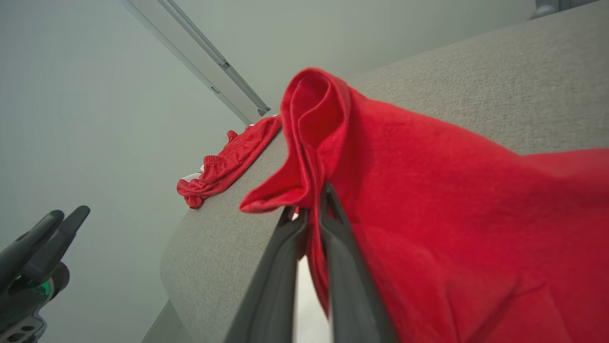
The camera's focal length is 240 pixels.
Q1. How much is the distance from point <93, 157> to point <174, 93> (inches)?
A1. 11.8

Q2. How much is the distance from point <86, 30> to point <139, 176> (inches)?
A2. 17.1

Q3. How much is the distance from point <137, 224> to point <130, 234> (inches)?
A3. 1.4

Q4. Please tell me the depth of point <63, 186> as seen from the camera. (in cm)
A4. 60.6

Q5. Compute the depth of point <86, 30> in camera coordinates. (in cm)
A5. 61.8

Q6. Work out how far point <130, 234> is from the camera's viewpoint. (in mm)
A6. 697

